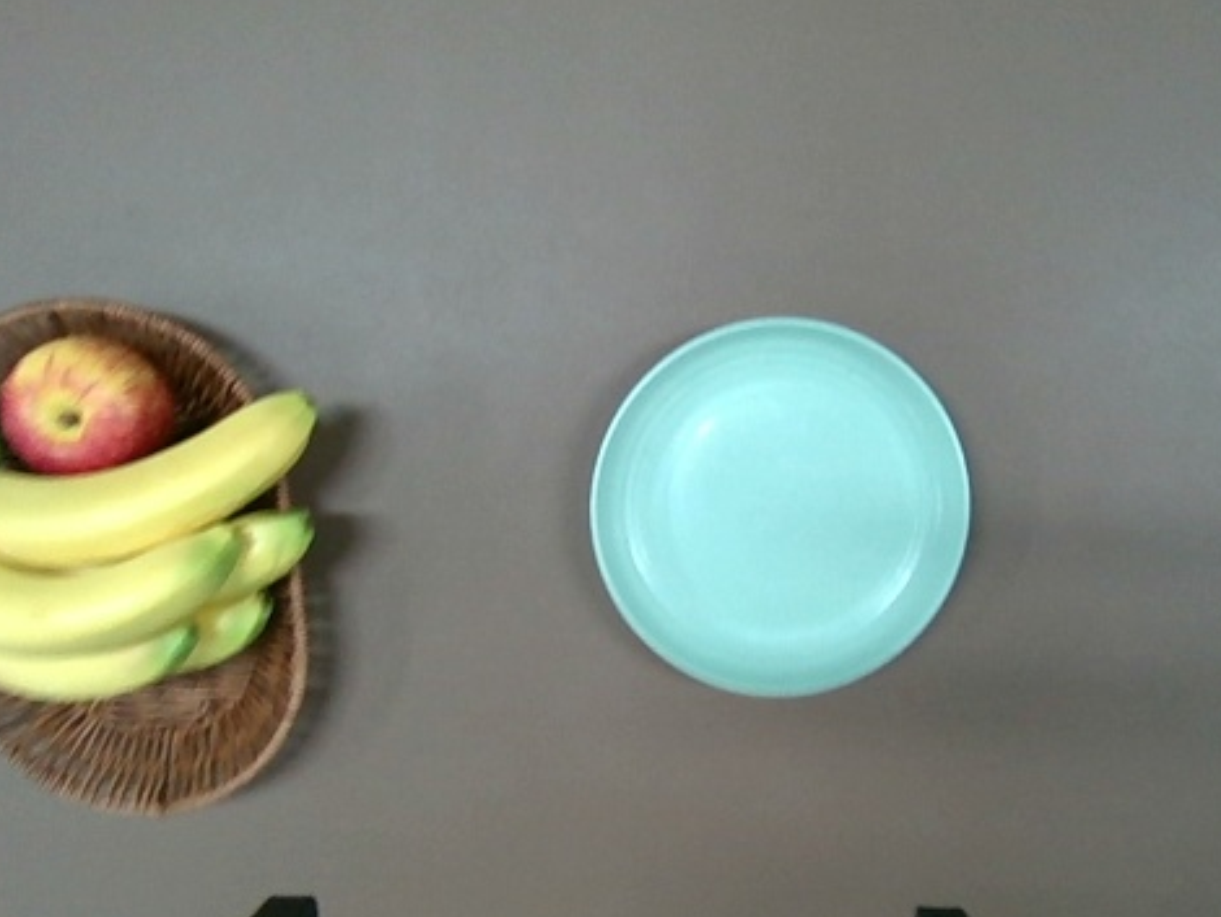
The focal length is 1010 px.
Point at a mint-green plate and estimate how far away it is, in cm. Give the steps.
Location: (780, 479)
Edge pixels: (591, 506), (970, 506)
Span in the image = 970 - 591 = 379 px
Real span ≈ 19.9 cm
Distance = focal length × real span / span in the image = 1010 × 19.9 / 379 = 53.0 cm
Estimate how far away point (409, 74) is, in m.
0.52
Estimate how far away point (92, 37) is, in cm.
51.5
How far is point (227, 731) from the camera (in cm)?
57.1
